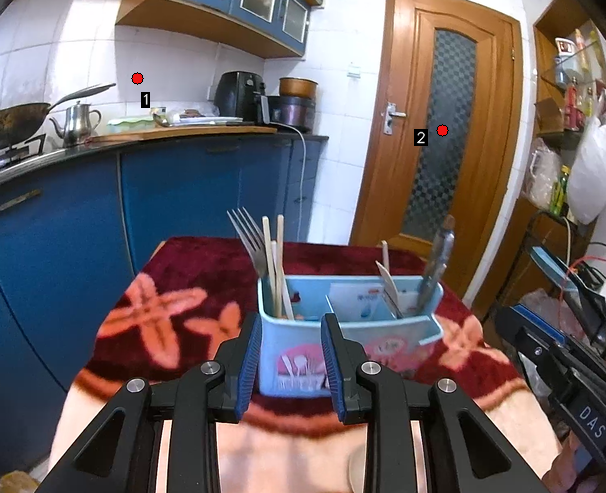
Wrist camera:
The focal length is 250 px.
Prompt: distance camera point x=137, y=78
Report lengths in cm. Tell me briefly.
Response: 73.8 centimeters, roughly.

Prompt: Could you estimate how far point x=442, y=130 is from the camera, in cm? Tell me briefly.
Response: Somewhere near 112.0 centimeters.

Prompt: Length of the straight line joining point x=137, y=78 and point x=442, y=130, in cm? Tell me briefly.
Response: About 152.3 centimeters.

